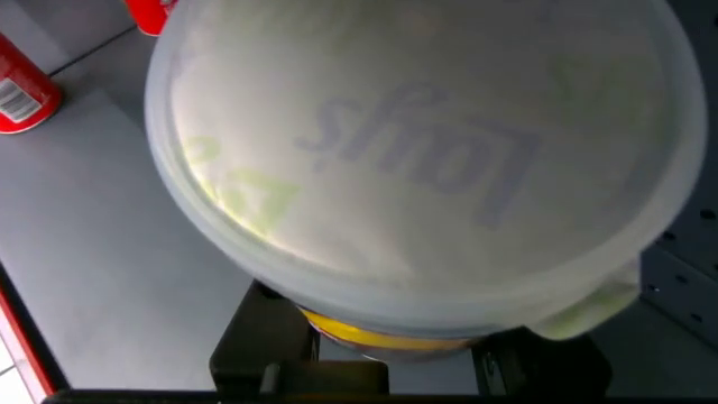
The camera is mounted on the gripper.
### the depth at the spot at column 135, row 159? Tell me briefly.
The spot at column 135, row 159 sits 31.1 centimeters from the camera.

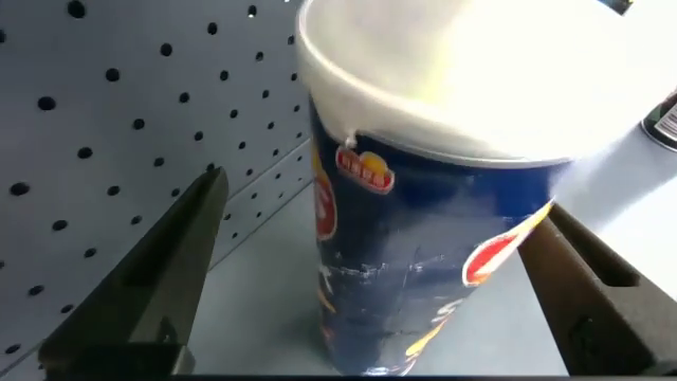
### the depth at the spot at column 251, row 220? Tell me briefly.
The spot at column 251, row 220 sits 27.4 centimeters from the camera.

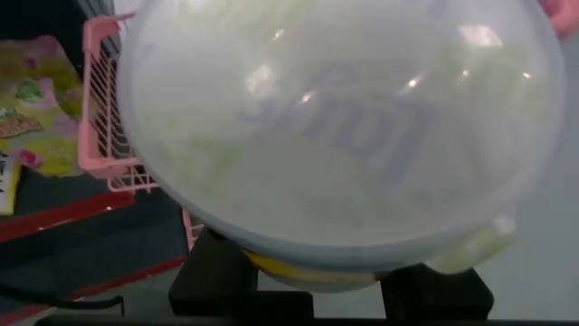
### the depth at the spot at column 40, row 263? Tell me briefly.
The spot at column 40, row 263 sits 88.9 centimeters from the camera.

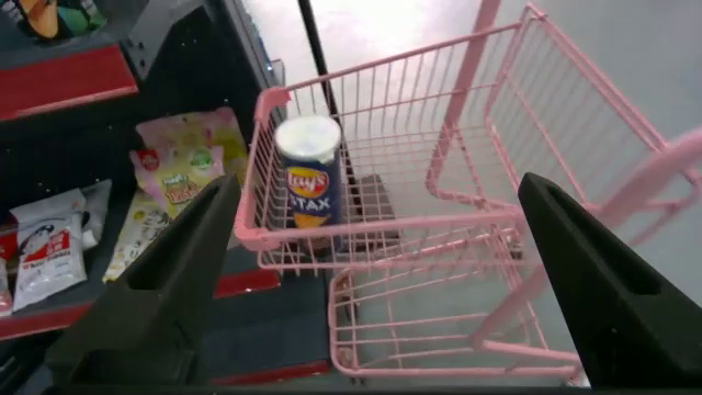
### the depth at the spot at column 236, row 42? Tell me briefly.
The spot at column 236, row 42 sits 62.8 centimeters from the camera.

